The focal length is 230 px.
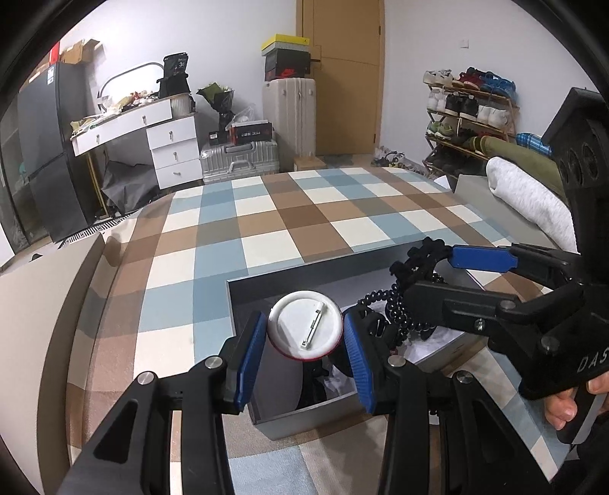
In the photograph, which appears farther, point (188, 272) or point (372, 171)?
point (372, 171)

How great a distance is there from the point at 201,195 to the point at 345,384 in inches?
16.42

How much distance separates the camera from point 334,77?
5.354 ft

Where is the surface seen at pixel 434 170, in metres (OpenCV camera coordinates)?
(0.941, -0.652, 1.417)

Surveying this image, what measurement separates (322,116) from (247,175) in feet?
3.616

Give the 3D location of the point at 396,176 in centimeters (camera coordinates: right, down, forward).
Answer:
(22.5, -20.5, 51.8)

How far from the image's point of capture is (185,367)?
162 millimetres

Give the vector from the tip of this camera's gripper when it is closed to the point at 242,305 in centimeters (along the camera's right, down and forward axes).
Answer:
(-4.5, -0.2, 3.6)

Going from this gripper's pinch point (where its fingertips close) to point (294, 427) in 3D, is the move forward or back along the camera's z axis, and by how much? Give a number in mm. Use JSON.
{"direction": "back", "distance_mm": 26}

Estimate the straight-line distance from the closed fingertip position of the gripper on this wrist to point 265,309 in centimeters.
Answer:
5.6

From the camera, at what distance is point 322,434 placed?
5.00 inches

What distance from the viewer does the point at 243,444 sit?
11.8 centimetres

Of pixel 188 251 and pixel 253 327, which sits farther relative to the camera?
pixel 188 251

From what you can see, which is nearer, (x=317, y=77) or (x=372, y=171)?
(x=372, y=171)

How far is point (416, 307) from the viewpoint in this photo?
0.315 ft

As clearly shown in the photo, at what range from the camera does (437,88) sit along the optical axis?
1.081m

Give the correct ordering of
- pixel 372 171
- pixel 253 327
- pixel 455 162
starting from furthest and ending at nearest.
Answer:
pixel 455 162 → pixel 372 171 → pixel 253 327

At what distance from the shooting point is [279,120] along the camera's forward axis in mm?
1347

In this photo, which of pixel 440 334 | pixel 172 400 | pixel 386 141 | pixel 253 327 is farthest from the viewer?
pixel 386 141

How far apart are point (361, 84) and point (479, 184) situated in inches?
79.98

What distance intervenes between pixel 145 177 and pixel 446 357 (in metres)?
1.903

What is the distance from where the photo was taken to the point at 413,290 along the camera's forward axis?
0.315 ft

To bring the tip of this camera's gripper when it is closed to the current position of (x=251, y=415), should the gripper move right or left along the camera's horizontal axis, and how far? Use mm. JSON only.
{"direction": "left", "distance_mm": 24}

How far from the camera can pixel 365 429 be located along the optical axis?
0.128 m

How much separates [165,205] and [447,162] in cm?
171.0

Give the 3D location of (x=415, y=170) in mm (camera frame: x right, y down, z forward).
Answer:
(911, -742, 1674)

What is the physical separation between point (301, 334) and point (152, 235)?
0.316m
